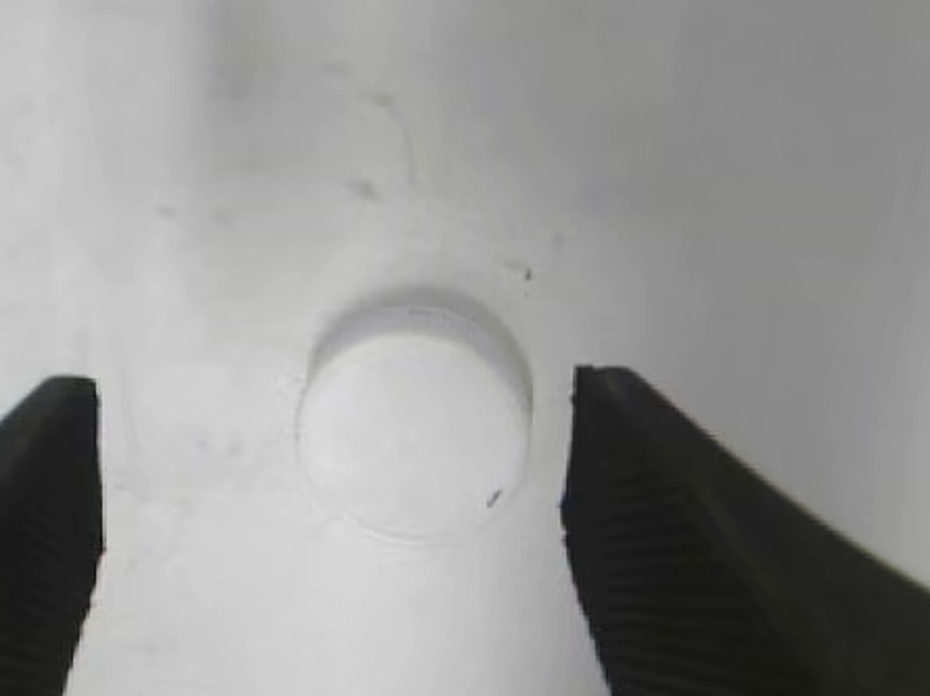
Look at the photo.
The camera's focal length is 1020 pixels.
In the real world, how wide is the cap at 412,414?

4.0 centimeters

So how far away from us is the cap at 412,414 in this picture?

17.9 centimeters

